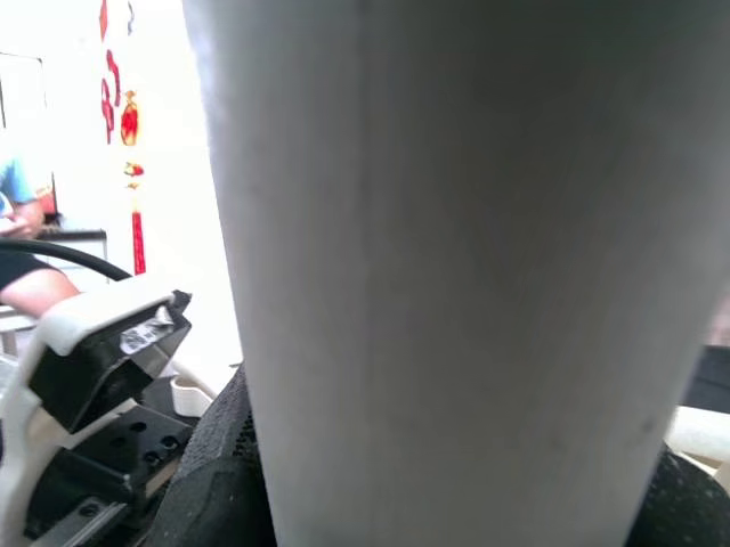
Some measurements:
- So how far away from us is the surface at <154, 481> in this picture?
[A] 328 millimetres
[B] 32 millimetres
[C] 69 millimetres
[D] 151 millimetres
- [D] 151 millimetres
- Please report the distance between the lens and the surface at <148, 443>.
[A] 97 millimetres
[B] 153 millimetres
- [B] 153 millimetres
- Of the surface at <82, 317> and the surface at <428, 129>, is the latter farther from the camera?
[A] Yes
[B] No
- [B] No
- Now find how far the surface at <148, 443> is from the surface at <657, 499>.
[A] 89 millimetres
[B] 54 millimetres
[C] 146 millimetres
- [C] 146 millimetres
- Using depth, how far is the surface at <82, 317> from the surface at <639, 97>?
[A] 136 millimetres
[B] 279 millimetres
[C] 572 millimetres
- [A] 136 millimetres
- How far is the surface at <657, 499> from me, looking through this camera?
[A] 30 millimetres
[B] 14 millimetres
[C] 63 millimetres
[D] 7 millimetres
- [C] 63 millimetres
